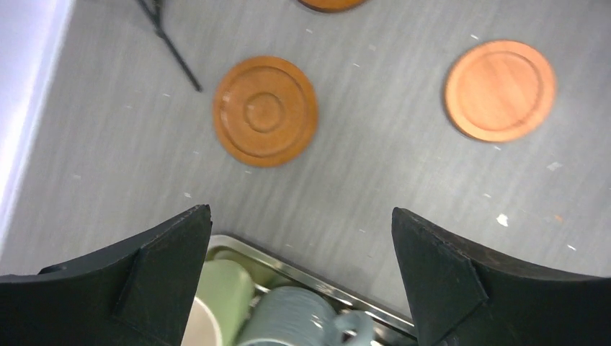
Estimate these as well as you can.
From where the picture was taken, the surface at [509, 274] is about 6.9 centimetres away.
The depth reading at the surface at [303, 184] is 32.2 centimetres.
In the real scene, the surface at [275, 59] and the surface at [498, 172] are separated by 23.9 centimetres, point to point.
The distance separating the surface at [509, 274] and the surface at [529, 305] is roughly 1.1 centimetres.
